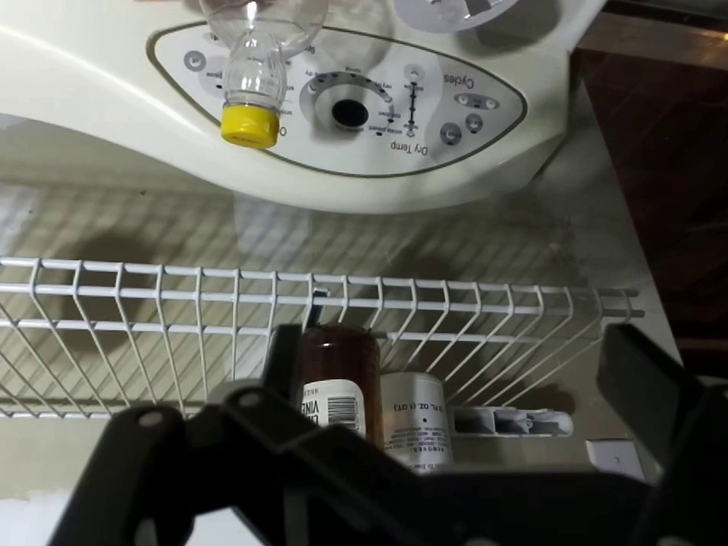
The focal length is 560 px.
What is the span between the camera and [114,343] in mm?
645

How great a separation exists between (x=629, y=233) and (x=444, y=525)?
0.954 m

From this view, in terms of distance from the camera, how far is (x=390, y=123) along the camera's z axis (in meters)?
0.514

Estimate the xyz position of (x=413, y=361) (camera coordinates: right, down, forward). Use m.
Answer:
(0.044, 0.079, 0.495)

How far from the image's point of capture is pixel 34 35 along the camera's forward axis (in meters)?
0.436

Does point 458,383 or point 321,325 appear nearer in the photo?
point 321,325

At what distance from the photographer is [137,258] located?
71.5cm

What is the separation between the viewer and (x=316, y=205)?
1.708 ft

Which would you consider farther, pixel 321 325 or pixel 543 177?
pixel 543 177

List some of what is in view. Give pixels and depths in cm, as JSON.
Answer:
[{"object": "bottle", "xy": [341, 356], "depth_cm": 38.5}]

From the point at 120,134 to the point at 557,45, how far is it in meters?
0.426

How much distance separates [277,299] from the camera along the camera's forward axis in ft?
1.247

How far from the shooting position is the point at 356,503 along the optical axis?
8.0cm

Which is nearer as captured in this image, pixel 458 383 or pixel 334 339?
pixel 334 339

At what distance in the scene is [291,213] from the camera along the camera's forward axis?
0.802 meters

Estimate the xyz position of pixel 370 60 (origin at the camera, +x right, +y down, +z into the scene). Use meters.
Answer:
(0.006, -0.190, 0.499)

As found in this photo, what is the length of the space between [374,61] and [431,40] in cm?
5.9

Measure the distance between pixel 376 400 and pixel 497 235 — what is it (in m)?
0.534
